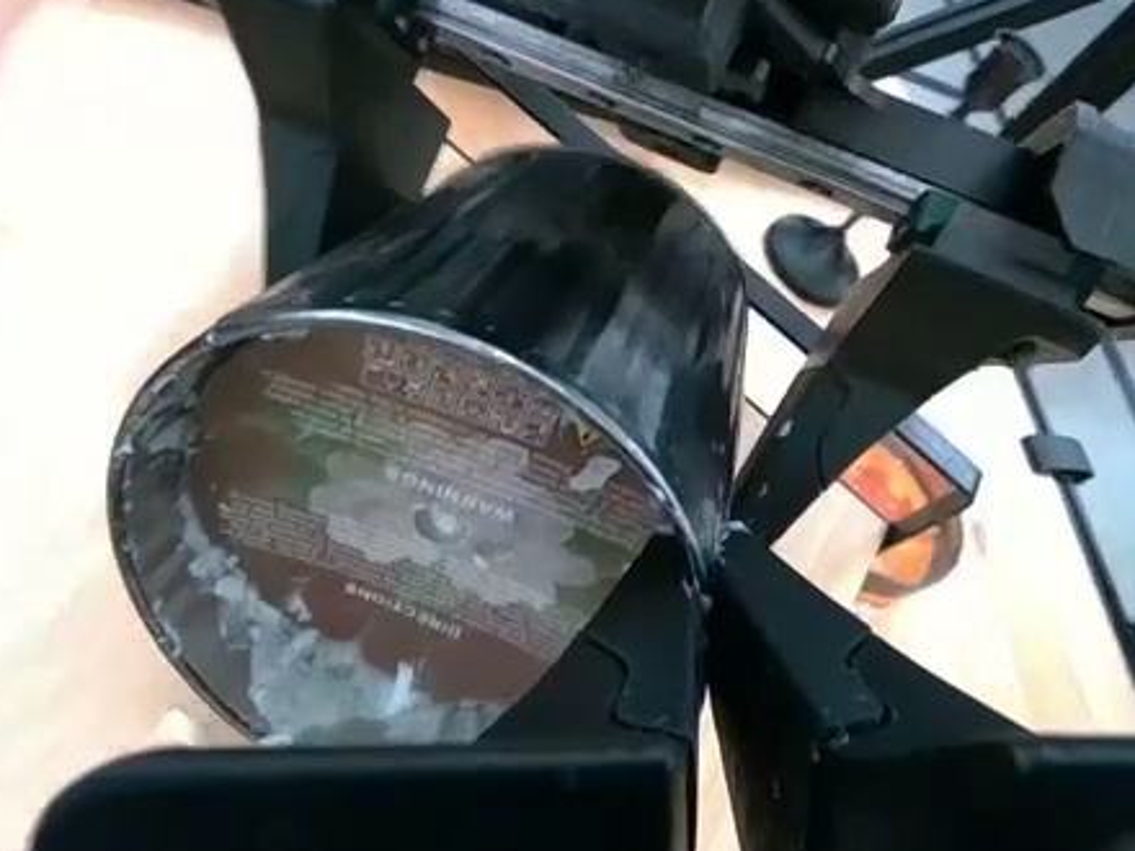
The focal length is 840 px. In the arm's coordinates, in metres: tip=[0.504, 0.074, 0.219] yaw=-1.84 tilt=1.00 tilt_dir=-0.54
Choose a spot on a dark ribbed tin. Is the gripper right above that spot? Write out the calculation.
Dark ribbed tin: pixel (421, 480)
Where the gripper would land: (684, 558)
Offset right in the image ≈ -0.032 m
Offset up in the image ≈ 0.018 m
Image right, in the arm's axes = (cos(yaw), sin(yaw)) = (cos(-1.84), sin(-1.84)) = (-0.266, -0.964)
Image up, in the arm's axes = (-sin(yaw), cos(yaw)) = (0.964, -0.266)
Move = offset right · image right + offset up · image up = -0.032 · (-0.266, -0.964) + 0.018 · (0.964, -0.266) = (0.026, 0.026) m
Target = tip + move = (0.504, 0.074) + (0.026, 0.026) = (0.530, 0.100) m
Length of the move = √(0.026² + 0.026²) = 0.037 m
Lined up (within 0.02 m)? 0.037 ≥ 0.02, so no
